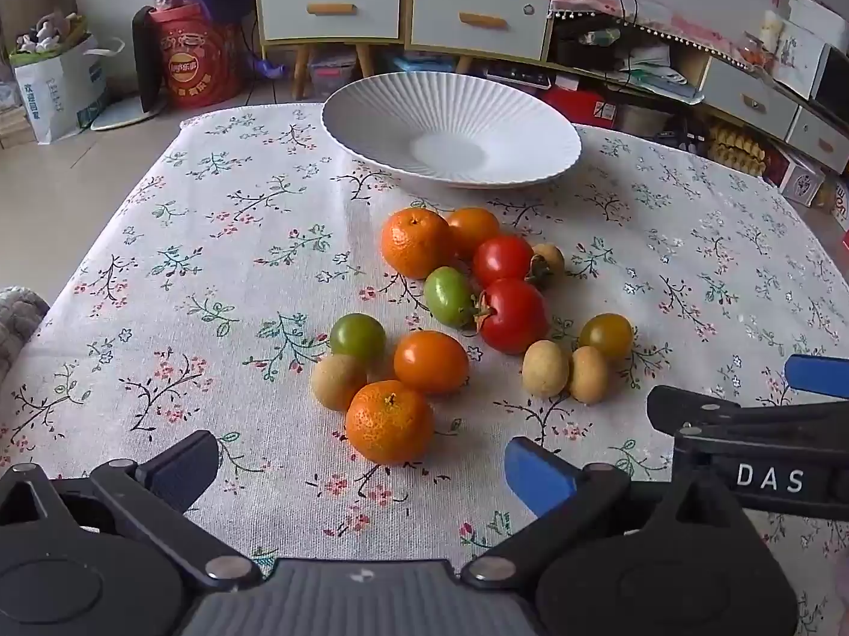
Does the orange at <390, 423> or the green fruit at <356, 334> sit farther from the camera?
green fruit
what is distance of the white bowl to the camera
(Unit: cm) Just the number.
36.5
I'm curious how wide the orange at <390, 423> is. (Unit: cm) Just the number.
3.6
Say the depth of the red bucket. (Unit: cm) Just the number.
103.7
